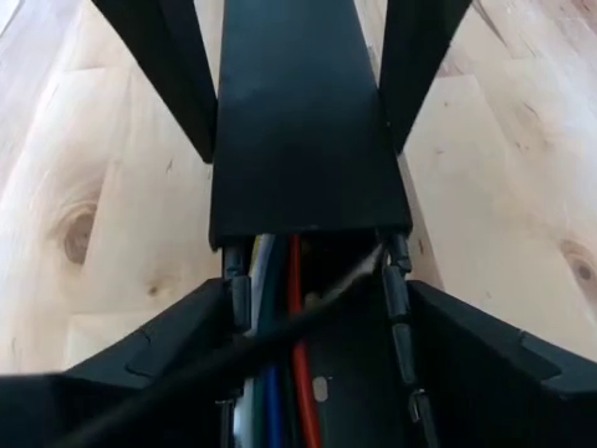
Seen from the camera, of the surface at (86, 90) and the surface at (353, 393) the further one is the surface at (86, 90).
The surface at (149, 163) lies at a distance from the surface at (353, 393) of about 0.127 m.
In this photo, of the surface at (500, 349) and the surface at (149, 163), the one closer to the camera is the surface at (500, 349).
Seen from the camera, of the surface at (34, 301) and the surface at (485, 93) the further one is the surface at (485, 93).
